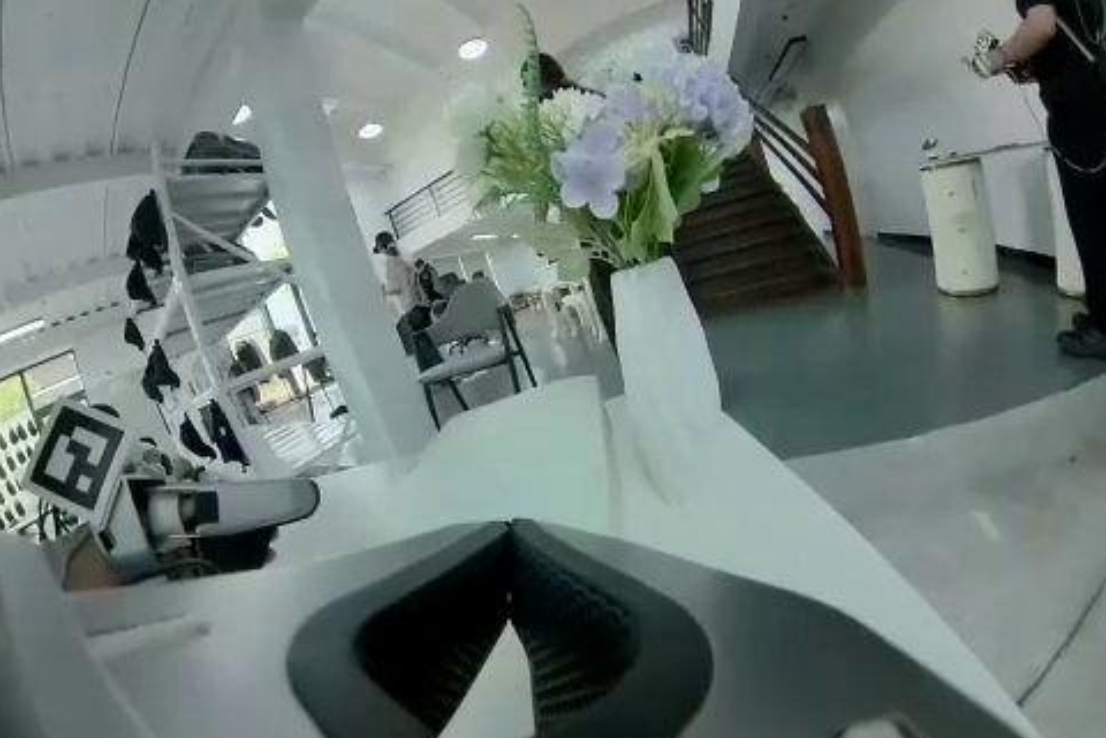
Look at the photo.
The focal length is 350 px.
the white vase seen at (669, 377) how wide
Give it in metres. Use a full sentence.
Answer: Measured across, the white vase seen at (669, 377) comes to 0.070 metres.
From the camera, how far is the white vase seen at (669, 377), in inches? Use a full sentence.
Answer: The white vase seen at (669, 377) sits 9.9 inches from the camera.
